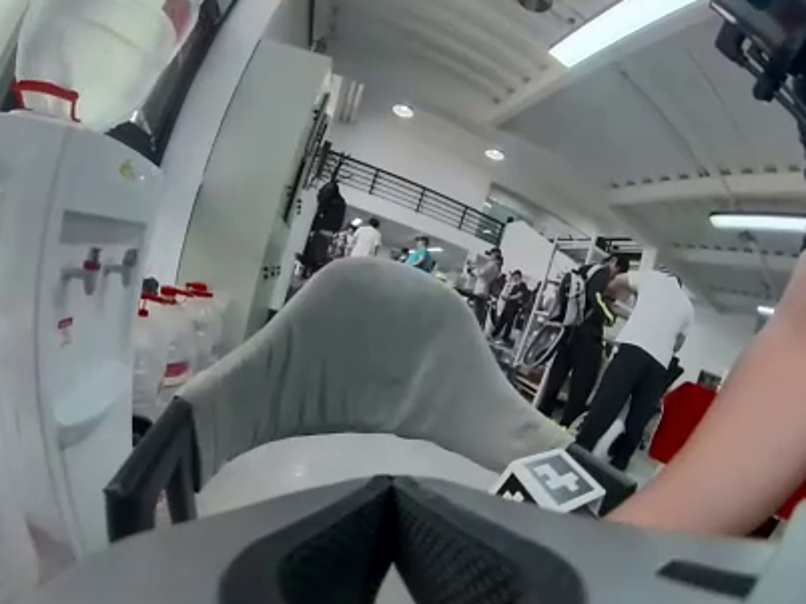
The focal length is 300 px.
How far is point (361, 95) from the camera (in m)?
3.76
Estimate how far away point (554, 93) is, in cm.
209.1
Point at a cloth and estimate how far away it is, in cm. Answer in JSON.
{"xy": [371, 348], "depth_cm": 44.6}
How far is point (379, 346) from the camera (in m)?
0.45
